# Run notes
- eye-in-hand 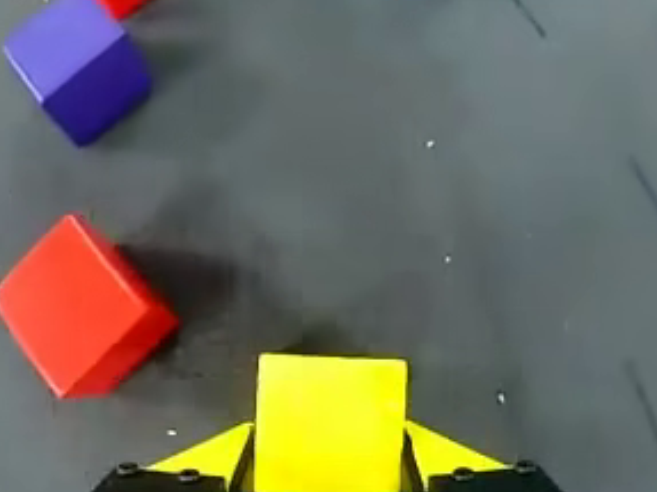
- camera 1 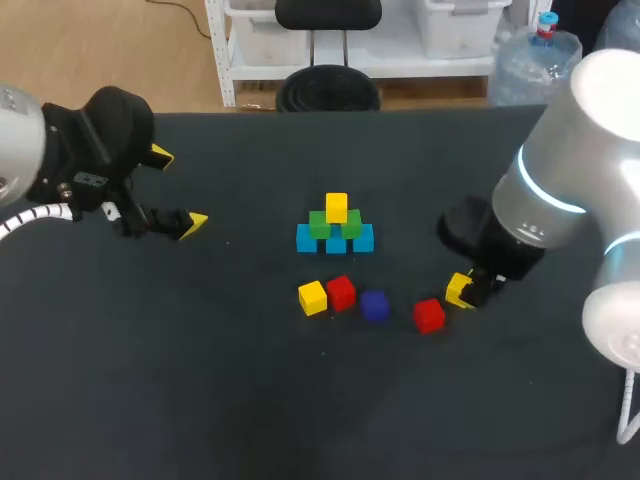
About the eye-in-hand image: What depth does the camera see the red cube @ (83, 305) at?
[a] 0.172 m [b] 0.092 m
[b]
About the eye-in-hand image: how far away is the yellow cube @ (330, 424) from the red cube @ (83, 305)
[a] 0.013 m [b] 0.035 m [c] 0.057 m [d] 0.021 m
[c]
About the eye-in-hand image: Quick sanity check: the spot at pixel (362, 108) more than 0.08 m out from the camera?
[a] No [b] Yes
[b]
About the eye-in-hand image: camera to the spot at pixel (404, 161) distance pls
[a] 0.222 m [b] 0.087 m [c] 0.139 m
[c]
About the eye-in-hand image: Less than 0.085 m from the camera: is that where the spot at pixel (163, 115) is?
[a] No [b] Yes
[a]
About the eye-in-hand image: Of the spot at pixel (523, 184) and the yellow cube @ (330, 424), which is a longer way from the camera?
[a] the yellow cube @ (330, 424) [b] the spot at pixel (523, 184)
[b]
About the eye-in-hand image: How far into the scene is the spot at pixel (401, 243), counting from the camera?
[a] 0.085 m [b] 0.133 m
[b]
